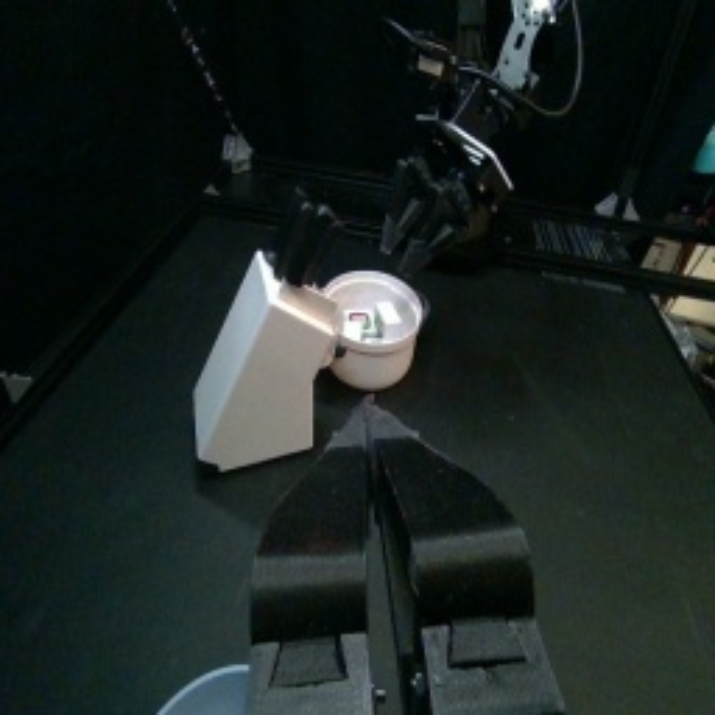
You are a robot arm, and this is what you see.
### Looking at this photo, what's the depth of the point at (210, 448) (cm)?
46.4

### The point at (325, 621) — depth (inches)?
2.8

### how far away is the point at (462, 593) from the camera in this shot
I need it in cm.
7.2

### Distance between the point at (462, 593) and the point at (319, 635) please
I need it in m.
0.024

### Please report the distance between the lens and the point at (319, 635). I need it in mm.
70

